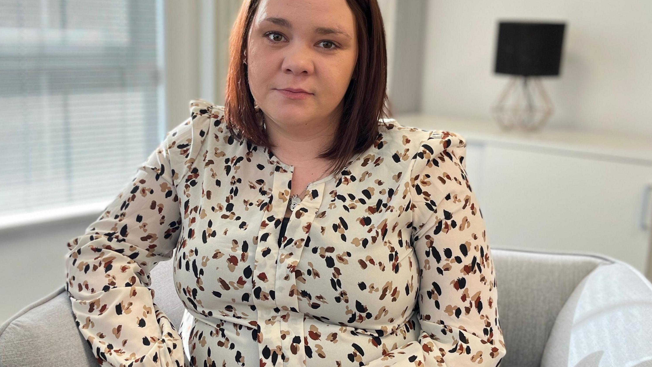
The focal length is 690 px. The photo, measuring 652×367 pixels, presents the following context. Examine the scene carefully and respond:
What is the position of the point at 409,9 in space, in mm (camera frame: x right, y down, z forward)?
(408, -854, 3393)

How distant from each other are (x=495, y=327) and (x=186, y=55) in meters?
1.99

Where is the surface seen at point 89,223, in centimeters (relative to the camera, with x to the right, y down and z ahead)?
(-90, 15, 262)

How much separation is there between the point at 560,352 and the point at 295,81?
2.47 feet

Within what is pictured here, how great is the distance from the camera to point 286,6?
1190 mm

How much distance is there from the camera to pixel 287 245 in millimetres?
1201

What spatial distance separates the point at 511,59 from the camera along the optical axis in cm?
278

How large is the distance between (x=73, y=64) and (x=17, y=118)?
293 mm

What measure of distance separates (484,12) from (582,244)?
1.25 m

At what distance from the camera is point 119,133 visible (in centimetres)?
274

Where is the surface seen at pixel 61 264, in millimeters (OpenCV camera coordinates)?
(-985, 302, 2581)

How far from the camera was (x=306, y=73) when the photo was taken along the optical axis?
1.19 m

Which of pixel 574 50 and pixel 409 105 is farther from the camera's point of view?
pixel 409 105

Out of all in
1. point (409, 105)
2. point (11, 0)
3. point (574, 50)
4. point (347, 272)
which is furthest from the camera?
point (409, 105)

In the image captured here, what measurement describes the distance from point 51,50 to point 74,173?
0.47 meters

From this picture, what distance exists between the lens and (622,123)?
289cm

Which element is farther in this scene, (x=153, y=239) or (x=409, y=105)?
(x=409, y=105)

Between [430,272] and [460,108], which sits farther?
[460,108]

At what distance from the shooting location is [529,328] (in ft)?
5.01

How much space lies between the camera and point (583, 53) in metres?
2.94

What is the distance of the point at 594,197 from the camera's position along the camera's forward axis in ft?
8.07

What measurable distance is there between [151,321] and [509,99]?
2367 mm

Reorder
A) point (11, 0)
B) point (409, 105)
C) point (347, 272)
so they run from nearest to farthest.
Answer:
point (347, 272)
point (11, 0)
point (409, 105)
